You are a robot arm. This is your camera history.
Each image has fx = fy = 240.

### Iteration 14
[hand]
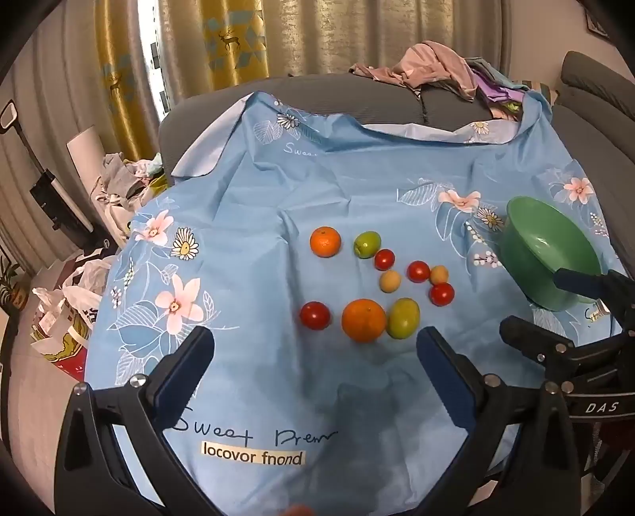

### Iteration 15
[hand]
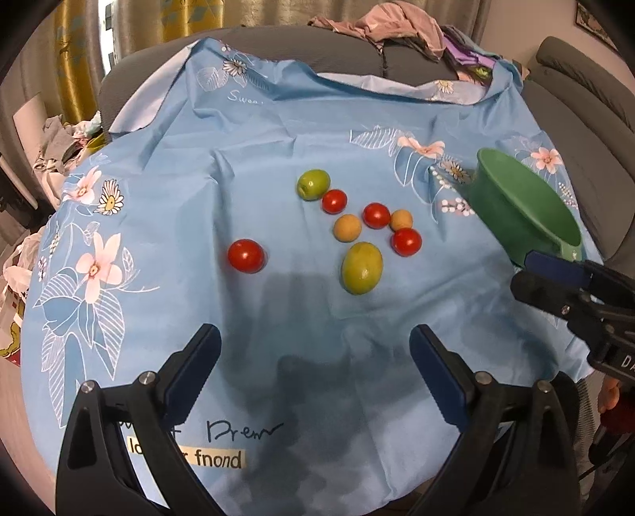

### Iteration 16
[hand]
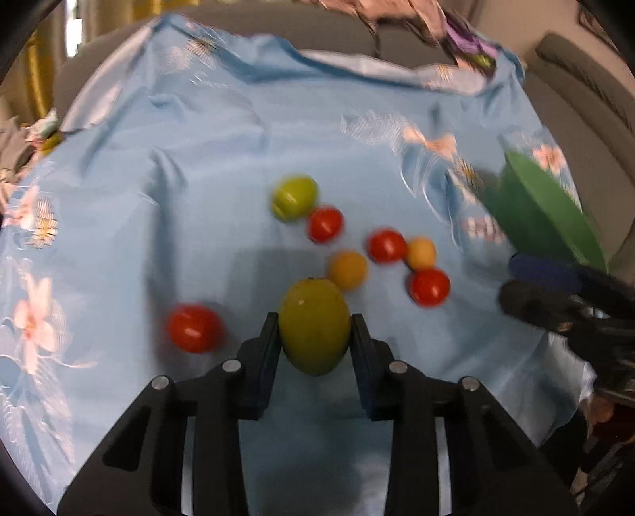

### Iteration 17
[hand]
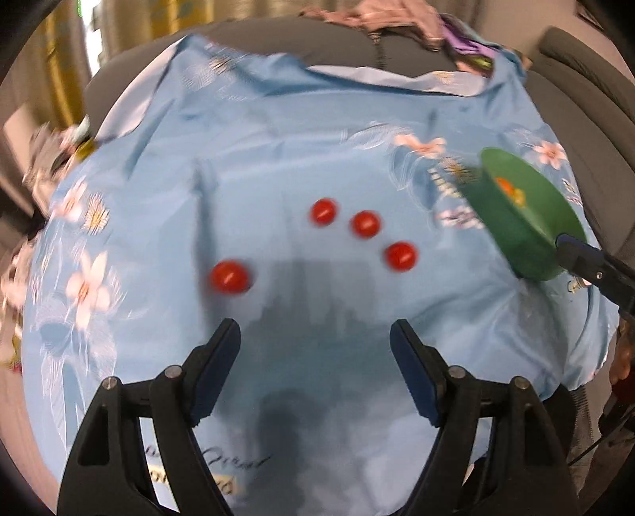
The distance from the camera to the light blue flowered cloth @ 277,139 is 28cm.
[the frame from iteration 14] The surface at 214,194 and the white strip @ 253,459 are 44cm apart.
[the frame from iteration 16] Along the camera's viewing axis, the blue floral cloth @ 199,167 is 20cm out.
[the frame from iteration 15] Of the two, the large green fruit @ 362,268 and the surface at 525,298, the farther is the large green fruit @ 362,268.
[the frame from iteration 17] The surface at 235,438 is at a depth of 12cm.
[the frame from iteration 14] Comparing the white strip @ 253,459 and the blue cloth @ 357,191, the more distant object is the blue cloth.
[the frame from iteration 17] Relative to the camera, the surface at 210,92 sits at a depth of 38cm.
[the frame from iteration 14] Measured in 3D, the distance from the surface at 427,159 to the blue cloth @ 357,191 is 27cm.
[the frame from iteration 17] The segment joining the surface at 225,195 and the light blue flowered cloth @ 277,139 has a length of 10cm.
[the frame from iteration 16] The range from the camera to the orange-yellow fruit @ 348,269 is 15cm.
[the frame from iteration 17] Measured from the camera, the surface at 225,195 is 26cm away.
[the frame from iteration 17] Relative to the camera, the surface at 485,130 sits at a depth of 49cm.
